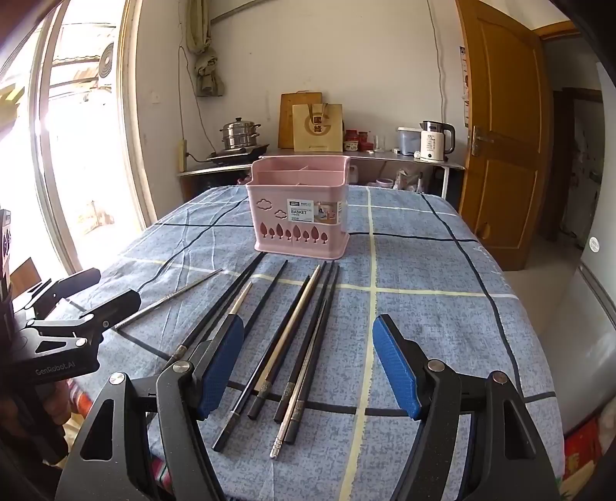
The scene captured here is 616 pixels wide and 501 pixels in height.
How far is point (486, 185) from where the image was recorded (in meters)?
1.076

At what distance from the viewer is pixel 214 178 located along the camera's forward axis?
1530 millimetres

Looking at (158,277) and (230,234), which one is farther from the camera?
(230,234)

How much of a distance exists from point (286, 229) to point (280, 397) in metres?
0.239

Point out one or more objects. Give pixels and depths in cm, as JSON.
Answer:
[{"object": "pink plastic compartmented basket", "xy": [300, 216], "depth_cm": 33.3}]

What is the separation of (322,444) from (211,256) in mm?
318

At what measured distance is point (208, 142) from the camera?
1.642 metres

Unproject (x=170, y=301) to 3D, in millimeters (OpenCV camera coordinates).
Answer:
(-183, 57, 281)

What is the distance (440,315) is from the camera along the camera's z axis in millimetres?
234

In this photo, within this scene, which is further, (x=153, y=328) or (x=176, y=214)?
(x=176, y=214)

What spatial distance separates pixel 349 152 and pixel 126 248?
1.326 m

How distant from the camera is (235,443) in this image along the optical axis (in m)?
0.135

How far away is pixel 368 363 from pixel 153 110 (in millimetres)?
1694

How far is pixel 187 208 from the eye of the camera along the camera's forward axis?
24.03 inches

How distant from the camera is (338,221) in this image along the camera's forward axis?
32.6 centimetres

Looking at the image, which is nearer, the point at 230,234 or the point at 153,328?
the point at 153,328

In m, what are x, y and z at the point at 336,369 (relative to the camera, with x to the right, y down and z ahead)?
(0.027, 0.098, 0.194)

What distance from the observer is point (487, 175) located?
104.3cm
